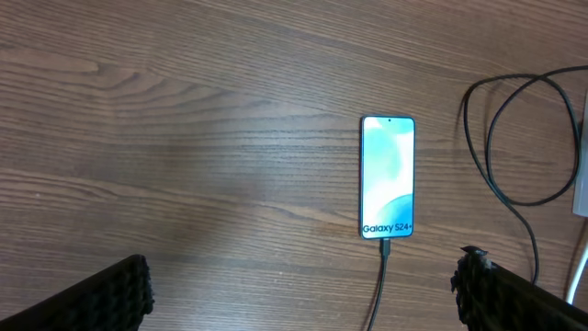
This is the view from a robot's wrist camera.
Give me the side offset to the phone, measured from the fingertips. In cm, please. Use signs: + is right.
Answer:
12.0
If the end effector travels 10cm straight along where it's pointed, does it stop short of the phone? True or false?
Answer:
true
